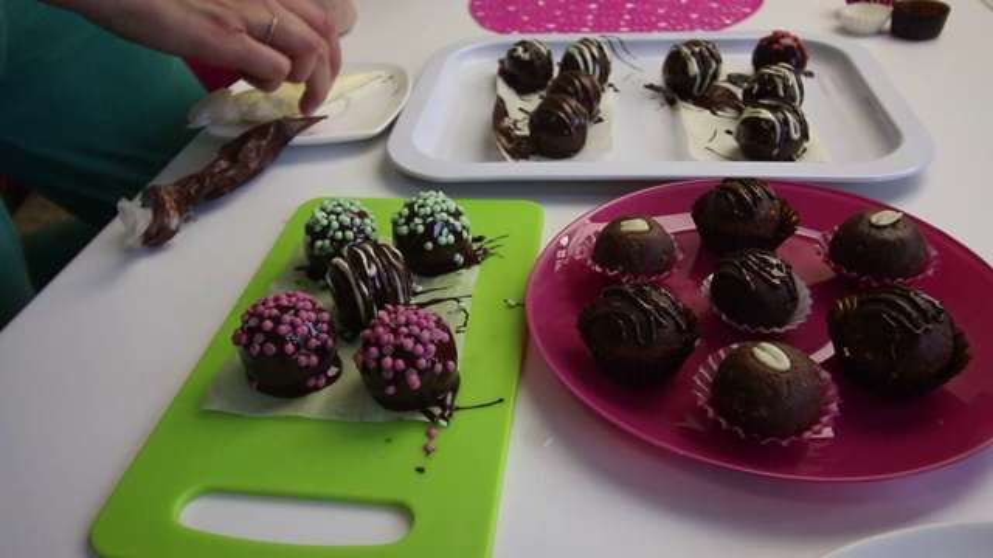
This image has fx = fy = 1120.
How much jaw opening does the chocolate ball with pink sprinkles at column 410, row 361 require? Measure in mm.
approximately 43 mm

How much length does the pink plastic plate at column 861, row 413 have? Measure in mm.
approximately 203 mm

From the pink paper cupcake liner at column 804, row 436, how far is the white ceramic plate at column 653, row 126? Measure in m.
approximately 0.316 m

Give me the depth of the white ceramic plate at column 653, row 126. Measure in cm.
approximately 72.2 cm

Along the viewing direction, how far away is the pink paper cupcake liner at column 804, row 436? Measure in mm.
approximately 452 mm

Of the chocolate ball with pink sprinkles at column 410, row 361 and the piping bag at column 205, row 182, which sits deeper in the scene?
the piping bag

